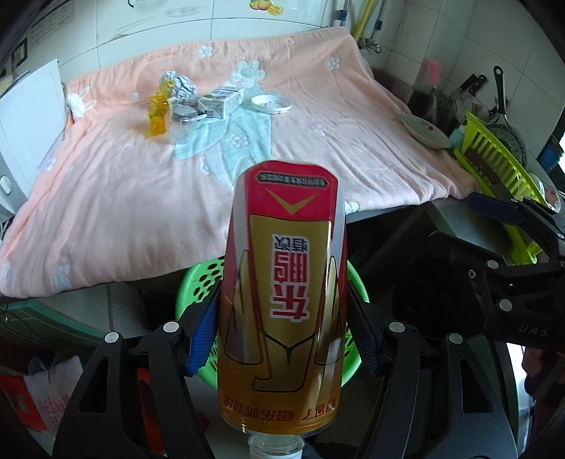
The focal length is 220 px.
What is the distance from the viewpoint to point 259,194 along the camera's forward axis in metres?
0.10

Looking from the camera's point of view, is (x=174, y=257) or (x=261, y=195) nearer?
(x=261, y=195)

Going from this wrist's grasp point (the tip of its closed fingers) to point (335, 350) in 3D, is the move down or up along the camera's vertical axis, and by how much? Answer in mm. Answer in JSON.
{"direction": "down", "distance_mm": 18}

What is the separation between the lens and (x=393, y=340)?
0.07m

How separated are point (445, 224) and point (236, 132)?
442 mm

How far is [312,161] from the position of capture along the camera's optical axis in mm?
350

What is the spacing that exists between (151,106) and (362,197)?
39.8 centimetres

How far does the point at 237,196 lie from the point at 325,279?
59mm

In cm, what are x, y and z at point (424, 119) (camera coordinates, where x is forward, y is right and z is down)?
(60.3, 51.2, -39.9)

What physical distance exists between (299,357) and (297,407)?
0.02 metres

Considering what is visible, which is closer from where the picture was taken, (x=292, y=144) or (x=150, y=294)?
(x=292, y=144)

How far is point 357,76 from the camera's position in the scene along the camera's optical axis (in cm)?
50.2

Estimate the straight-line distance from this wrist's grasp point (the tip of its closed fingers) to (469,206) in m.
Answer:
0.18

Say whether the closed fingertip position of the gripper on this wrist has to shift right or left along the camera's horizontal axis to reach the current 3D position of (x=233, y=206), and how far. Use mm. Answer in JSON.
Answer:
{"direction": "left", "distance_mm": 25}

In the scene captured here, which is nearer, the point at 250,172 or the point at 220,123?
the point at 250,172

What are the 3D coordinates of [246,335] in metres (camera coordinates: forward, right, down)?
(0.079, -0.015, 0.043)

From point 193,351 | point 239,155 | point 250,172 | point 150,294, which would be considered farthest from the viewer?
point 150,294

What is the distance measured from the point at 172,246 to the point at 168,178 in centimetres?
12.5

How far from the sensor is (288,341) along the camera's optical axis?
0.08 m

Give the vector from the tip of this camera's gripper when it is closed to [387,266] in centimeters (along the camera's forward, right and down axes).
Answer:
(47.5, 31.6, 8.2)

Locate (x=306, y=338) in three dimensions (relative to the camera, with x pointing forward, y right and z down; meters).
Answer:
(0.079, 0.009, 0.044)

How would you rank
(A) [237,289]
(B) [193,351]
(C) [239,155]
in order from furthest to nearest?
(C) [239,155] > (A) [237,289] > (B) [193,351]

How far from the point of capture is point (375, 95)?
21.13 inches

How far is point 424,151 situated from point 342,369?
23.00 inches

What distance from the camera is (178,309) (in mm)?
246

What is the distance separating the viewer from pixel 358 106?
54.1cm

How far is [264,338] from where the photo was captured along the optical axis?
0.08 m
